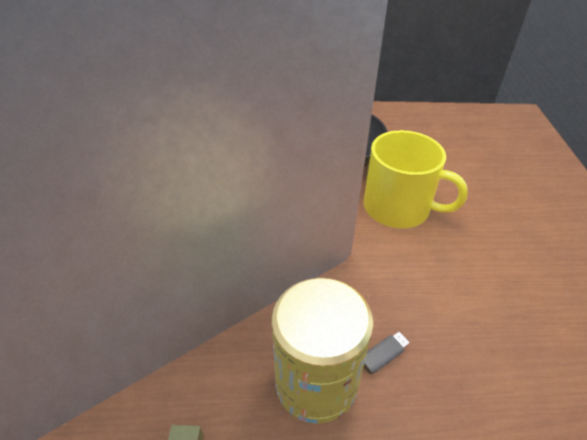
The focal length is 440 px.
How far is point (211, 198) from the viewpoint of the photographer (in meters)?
0.321

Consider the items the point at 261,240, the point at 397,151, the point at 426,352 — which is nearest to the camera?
the point at 261,240

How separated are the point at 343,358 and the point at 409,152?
33.4 centimetres

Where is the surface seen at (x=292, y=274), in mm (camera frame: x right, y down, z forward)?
(-1, 56, 449)

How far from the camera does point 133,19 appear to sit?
0.221 metres

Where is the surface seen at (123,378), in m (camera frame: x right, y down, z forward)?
(-0.145, 0.135, 0.386)

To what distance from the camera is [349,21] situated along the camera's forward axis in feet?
0.980

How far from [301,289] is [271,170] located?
9.4 cm

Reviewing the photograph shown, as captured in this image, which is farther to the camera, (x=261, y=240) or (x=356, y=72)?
(x=261, y=240)

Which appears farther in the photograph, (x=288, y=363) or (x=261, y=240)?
(x=261, y=240)

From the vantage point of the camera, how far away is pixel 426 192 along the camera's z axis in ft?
1.645

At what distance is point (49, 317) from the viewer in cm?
30.1

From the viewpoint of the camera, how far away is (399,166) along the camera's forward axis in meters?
0.572

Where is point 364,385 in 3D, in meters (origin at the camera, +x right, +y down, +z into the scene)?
(0.065, 0.150, 0.394)

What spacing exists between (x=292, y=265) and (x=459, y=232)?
229 mm

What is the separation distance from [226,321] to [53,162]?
0.235 meters

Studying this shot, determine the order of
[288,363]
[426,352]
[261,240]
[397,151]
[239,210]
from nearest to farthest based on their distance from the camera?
[288,363]
[239,210]
[261,240]
[426,352]
[397,151]

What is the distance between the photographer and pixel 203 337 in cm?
42.1

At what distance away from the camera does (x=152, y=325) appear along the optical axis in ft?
1.205

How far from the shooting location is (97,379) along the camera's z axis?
367 mm

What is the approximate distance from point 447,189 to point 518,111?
0.277 m

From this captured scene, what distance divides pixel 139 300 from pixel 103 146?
0.447 feet
